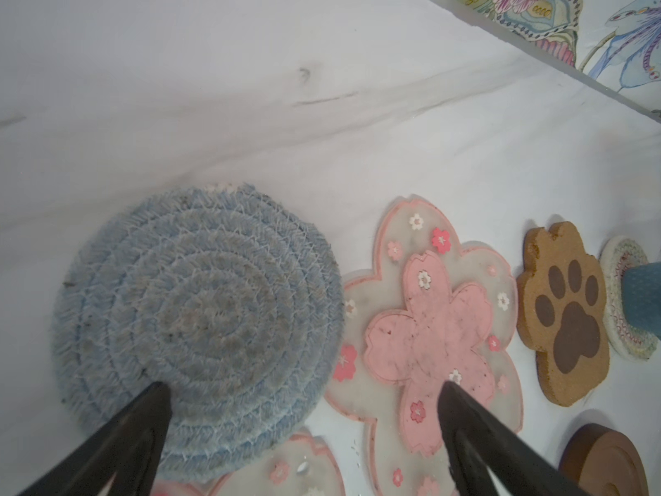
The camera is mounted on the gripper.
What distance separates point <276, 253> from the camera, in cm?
12.5
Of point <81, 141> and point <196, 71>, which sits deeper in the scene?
point <196, 71>
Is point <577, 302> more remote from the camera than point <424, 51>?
Yes
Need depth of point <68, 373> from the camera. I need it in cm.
8.5
